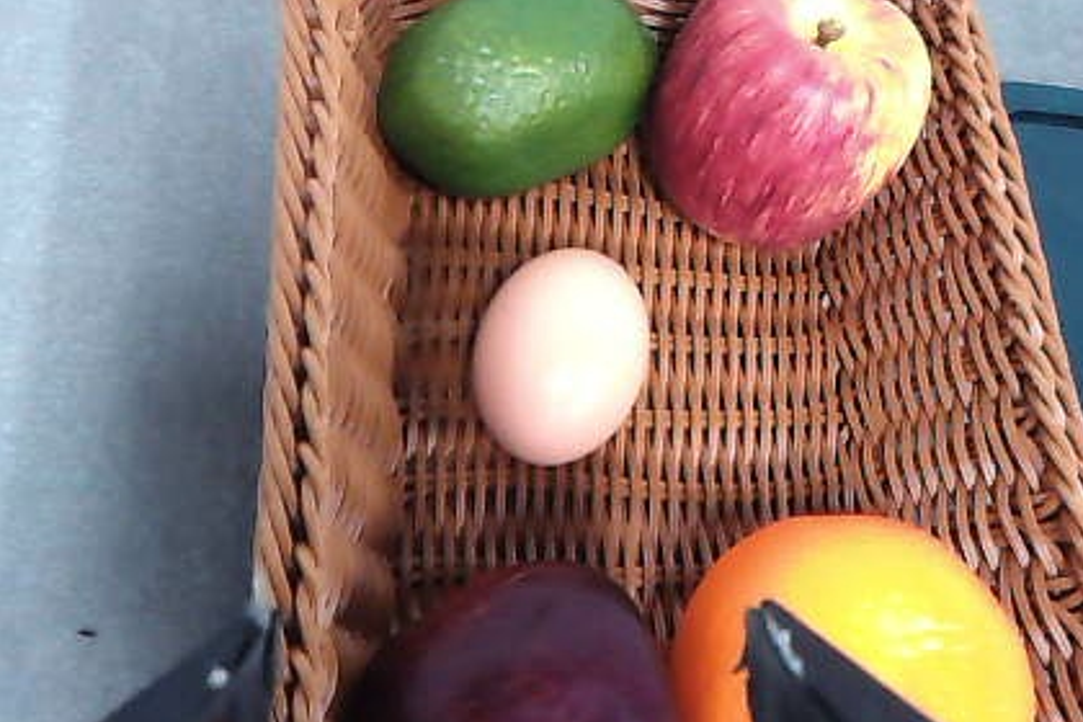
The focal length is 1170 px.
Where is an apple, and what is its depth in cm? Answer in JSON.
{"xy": [795, 76], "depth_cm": 29.3}
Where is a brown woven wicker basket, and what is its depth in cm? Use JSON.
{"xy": [883, 367], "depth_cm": 33.1}
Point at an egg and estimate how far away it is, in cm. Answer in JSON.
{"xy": [560, 349], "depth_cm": 28.4}
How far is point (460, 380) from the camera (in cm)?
31.4
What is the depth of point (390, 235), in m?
0.32
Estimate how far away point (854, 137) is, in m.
0.30
